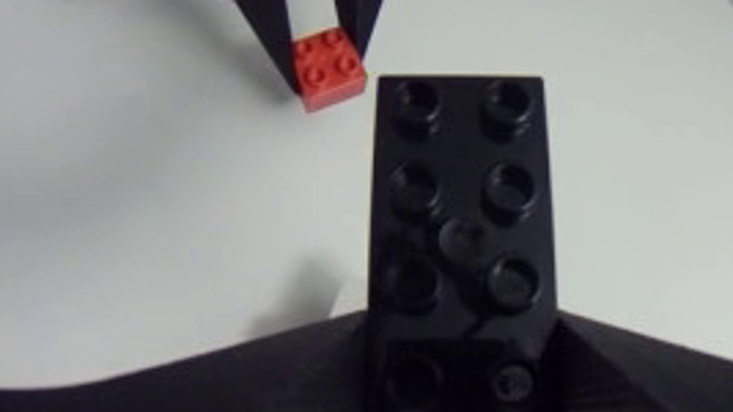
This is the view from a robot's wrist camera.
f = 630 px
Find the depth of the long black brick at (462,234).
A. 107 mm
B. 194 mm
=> A
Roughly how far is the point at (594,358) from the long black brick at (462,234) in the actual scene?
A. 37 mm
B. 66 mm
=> A
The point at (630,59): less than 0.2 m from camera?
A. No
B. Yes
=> A
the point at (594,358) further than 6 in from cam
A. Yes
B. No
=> B
